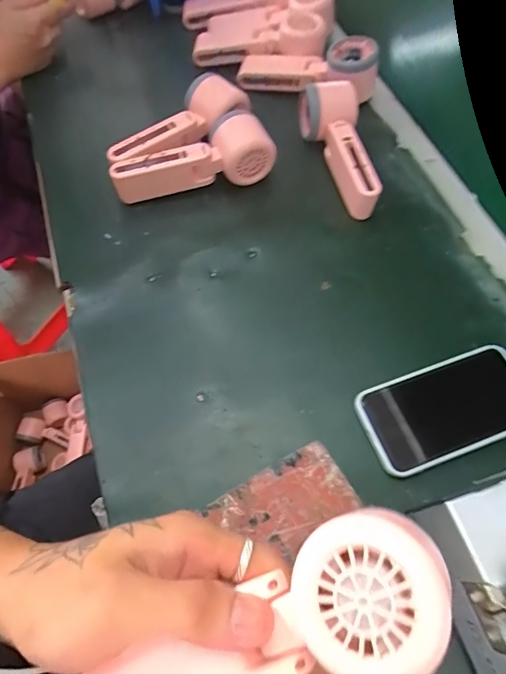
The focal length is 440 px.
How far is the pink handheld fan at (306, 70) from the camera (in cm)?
53.2
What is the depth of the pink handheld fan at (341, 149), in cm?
47.7
